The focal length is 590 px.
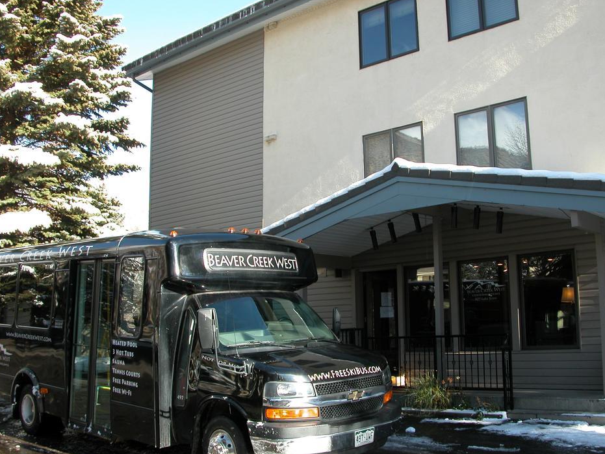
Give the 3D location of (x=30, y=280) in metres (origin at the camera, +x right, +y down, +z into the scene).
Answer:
(-3.97, 0.77, 8.61)

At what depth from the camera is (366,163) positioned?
12791mm

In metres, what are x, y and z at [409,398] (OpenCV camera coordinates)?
(1.71, 2.73, 9.34)

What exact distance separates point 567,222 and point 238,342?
6855mm

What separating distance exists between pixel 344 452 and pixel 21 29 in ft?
47.7

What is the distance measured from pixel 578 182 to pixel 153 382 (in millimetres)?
5761

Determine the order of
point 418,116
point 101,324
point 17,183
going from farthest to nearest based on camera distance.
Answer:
point 17,183, point 418,116, point 101,324

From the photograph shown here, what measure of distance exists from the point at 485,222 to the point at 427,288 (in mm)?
1944

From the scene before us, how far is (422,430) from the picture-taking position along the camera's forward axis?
8046mm

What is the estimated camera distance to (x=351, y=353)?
6171 millimetres

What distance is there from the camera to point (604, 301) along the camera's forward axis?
27.6ft

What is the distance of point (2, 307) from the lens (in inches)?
361

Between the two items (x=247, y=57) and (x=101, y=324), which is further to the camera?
(x=247, y=57)

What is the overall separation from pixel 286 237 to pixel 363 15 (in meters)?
6.08

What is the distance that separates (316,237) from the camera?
1067 centimetres

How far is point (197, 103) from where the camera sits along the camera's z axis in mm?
16491

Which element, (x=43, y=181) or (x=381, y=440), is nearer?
(x=381, y=440)

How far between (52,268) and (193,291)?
2877mm

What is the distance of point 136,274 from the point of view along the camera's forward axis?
261 inches

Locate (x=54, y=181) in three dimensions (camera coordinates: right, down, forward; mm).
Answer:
(-6495, -1184, 15494)

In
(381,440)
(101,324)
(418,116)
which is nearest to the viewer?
(381,440)

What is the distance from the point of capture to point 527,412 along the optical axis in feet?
27.8

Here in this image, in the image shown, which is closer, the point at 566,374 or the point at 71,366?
the point at 71,366
